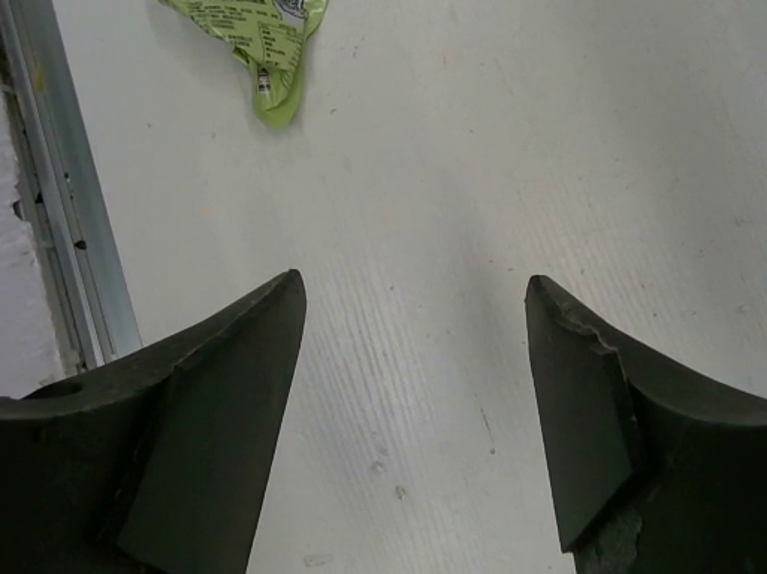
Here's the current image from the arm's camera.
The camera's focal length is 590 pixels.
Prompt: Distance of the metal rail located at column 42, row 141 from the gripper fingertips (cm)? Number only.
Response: 29.5

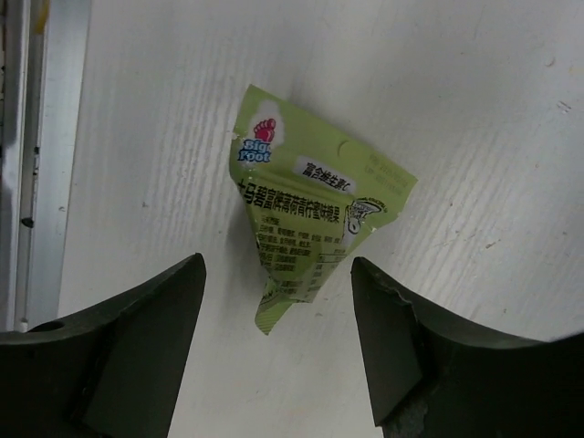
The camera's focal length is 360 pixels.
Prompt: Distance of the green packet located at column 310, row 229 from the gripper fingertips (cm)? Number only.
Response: 2.4

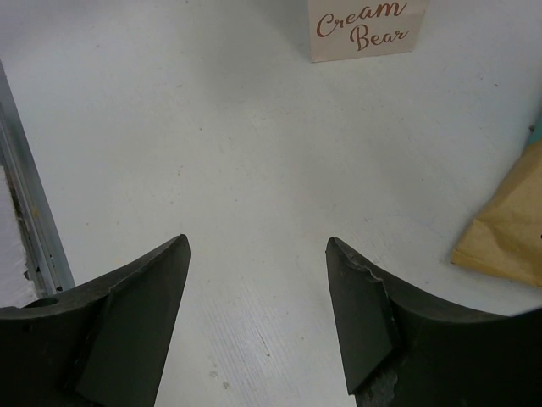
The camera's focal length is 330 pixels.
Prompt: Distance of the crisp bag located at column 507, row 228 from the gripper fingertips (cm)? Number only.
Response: 23.6

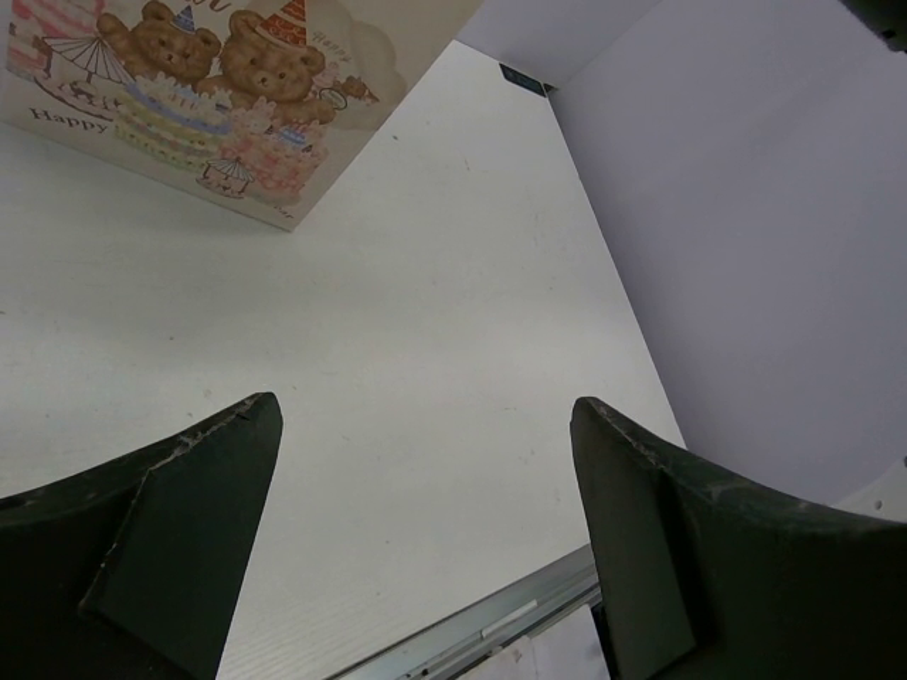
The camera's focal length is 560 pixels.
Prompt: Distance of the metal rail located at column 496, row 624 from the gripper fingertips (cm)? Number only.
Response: 40.5

